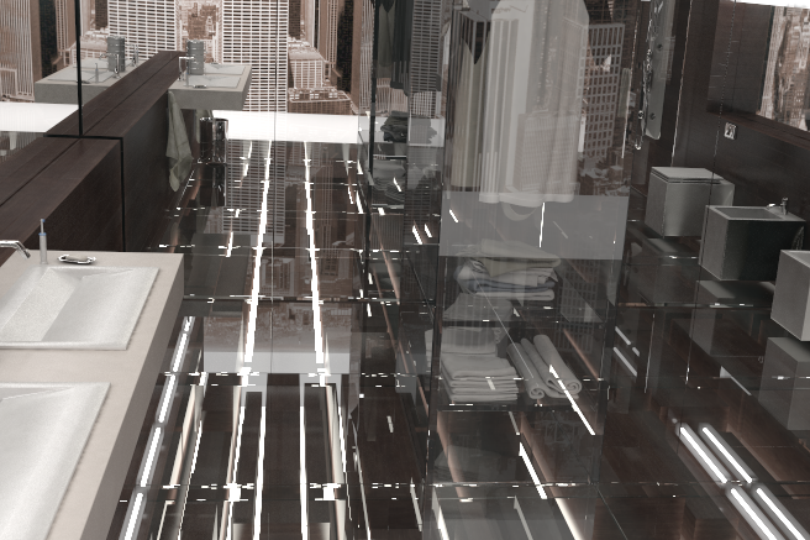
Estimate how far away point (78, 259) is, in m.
3.167
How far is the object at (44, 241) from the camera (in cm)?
311.5
